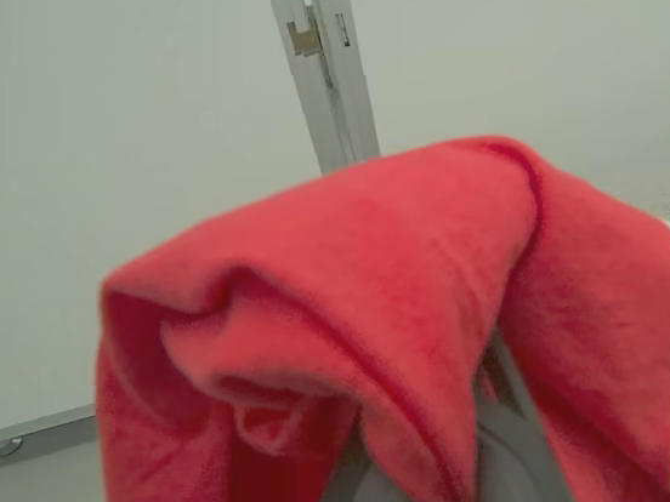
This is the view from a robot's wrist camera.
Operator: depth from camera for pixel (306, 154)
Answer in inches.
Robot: Roughly 31 inches
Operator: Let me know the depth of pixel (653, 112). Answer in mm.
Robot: Roughly 779 millimeters
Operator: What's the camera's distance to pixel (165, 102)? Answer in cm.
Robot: Roughly 75 centimeters
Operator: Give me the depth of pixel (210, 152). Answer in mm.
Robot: Roughly 775 millimeters
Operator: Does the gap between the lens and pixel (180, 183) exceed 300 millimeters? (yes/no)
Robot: Yes
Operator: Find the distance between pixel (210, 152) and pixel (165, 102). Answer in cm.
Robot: Roughly 7 centimeters
